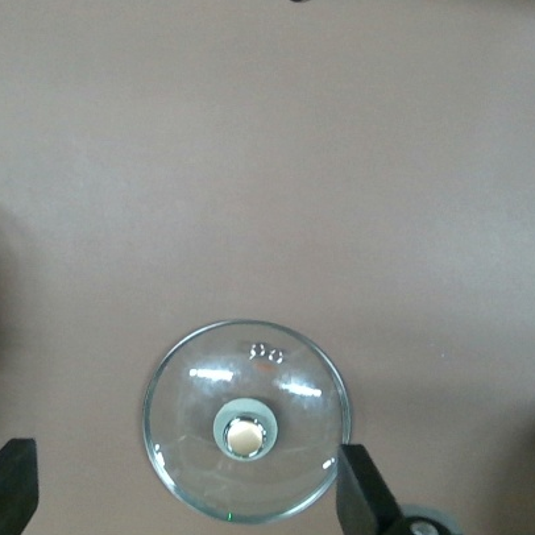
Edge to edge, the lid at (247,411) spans 24.0 cm.
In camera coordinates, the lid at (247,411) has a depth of 55.5 cm.
